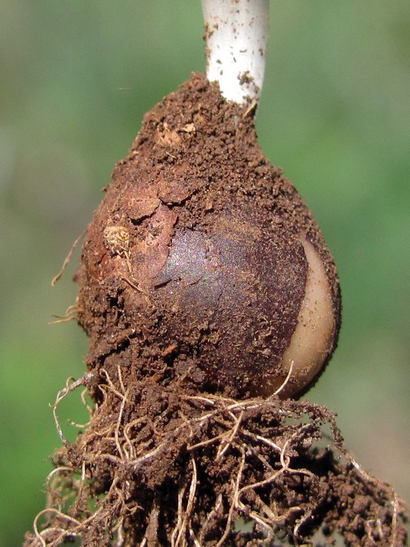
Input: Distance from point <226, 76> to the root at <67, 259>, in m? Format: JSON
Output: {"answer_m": 0.020}
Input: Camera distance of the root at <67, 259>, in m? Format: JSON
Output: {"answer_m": 0.075}
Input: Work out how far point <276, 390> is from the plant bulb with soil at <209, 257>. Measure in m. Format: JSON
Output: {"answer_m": 0.012}
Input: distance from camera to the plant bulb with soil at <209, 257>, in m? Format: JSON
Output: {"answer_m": 0.066}
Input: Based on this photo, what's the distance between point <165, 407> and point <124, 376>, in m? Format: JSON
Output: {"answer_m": 0.004}
